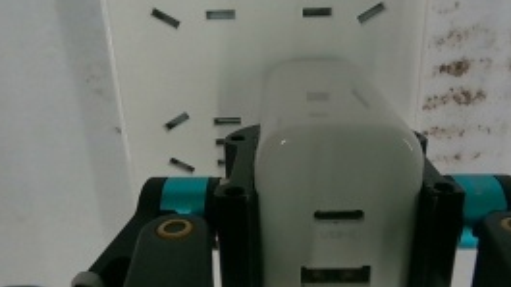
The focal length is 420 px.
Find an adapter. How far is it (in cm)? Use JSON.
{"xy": [338, 156], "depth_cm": 7.2}
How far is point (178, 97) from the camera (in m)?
0.12
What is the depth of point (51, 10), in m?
0.13
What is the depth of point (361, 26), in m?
0.11
